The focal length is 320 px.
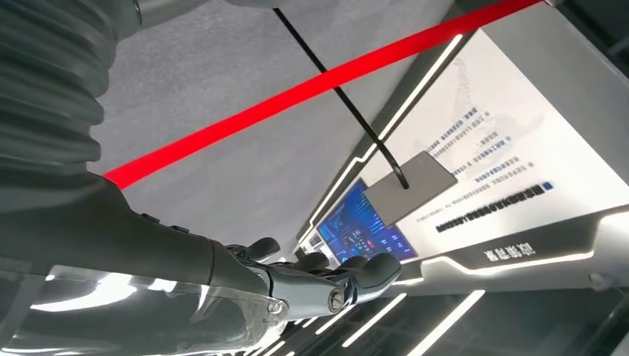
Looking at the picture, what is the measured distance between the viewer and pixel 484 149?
2994mm

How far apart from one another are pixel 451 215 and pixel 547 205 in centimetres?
101.7

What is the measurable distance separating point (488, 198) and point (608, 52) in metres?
1.60

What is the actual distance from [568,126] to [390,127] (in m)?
1.69

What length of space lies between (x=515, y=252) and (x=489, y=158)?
1.10 m

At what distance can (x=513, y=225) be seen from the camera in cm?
311.7

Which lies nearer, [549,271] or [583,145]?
[583,145]

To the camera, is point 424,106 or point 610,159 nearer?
point 610,159

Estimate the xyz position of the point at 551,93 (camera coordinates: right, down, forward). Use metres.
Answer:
(1.855, -0.697, 2.467)

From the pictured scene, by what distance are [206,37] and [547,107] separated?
2.54m

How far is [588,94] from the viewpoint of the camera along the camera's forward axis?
2.55 metres

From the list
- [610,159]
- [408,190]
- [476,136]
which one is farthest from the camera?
[476,136]

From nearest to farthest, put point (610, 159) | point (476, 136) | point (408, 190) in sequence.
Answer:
point (408, 190), point (610, 159), point (476, 136)

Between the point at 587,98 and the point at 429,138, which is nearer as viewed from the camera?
the point at 587,98

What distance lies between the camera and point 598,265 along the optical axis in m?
2.76

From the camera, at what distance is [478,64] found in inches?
106.77

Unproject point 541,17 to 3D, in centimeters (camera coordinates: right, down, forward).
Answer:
(199.2, -144.5, 277.0)

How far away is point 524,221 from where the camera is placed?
301.5 cm

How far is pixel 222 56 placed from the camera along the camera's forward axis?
1.35 metres

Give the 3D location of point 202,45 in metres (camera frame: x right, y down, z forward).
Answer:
(-0.436, -0.534, 1.241)

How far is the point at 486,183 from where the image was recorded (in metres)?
3.14

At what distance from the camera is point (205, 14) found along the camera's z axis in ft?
3.81

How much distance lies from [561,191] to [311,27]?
244.1 centimetres
